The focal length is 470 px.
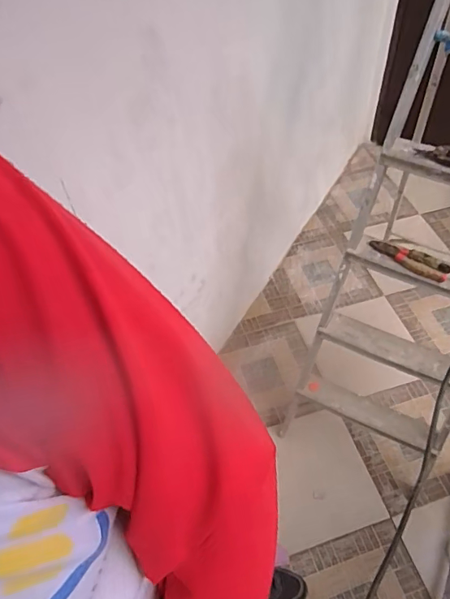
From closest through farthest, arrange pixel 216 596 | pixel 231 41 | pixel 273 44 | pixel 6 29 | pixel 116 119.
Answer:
pixel 216 596
pixel 6 29
pixel 116 119
pixel 231 41
pixel 273 44

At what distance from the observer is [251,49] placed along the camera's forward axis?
1.269m

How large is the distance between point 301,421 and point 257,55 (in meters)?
1.058

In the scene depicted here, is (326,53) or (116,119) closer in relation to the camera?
(116,119)

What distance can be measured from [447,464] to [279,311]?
89.3cm

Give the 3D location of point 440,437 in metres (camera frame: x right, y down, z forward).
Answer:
(0.632, 0.403, 1.291)

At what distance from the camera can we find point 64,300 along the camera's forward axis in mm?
173

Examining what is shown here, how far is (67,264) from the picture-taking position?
174 mm

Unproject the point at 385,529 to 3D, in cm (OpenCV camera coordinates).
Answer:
(48.4, 69.5, 131.6)

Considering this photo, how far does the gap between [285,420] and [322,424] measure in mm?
123

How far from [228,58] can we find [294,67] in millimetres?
596

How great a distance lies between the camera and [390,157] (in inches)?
40.48

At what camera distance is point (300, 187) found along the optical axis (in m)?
2.327

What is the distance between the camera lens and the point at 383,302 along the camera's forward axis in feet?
6.578

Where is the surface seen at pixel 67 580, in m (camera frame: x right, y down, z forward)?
(-0.071, 0.128, 0.207)

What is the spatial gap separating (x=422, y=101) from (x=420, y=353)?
2.279ft

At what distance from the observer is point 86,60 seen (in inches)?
32.88

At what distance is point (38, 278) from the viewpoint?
16.3cm

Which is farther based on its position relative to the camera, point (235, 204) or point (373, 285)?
point (373, 285)

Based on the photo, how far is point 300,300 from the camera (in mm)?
2028

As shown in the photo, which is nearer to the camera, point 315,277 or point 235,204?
point 235,204

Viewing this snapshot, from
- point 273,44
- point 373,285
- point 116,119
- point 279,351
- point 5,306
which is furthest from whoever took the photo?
point 373,285

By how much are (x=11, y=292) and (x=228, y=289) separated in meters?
1.549
